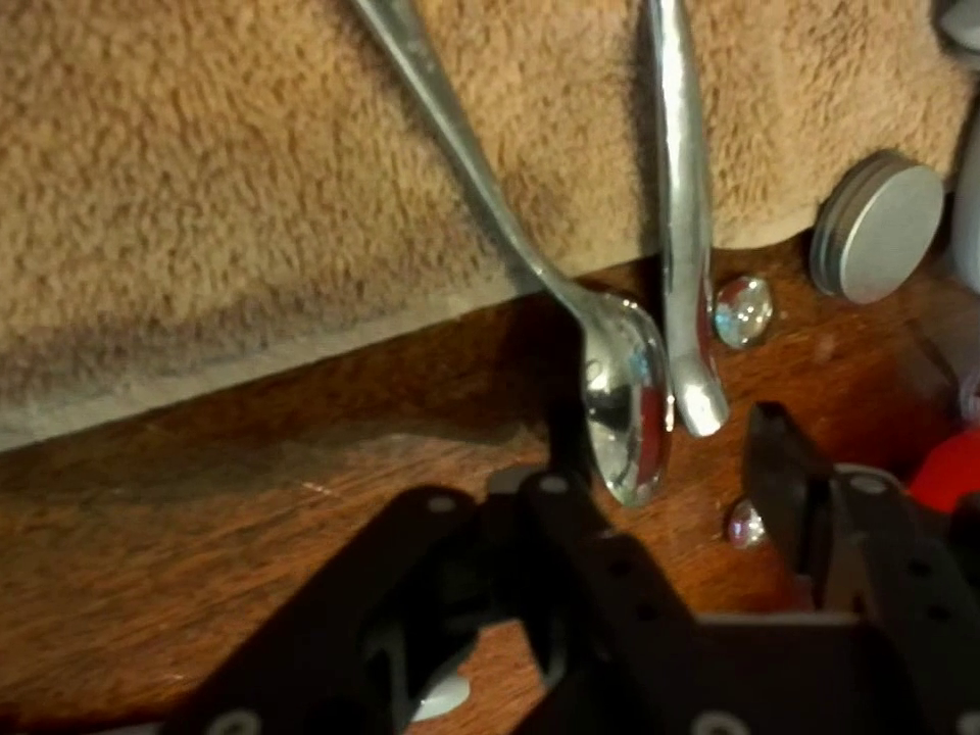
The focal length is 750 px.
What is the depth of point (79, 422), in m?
0.123
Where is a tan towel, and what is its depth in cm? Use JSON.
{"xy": [170, 221], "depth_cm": 11.9}
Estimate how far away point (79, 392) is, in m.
0.121
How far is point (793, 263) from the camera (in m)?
0.216
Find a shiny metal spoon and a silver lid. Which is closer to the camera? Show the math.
Shiny metal spoon: pixel (625, 374), depth ≈ 16.9 cm
Silver lid: pixel (878, 221), depth ≈ 20.8 cm
Comparison: 16.9 < 20.8
Answer: shiny metal spoon
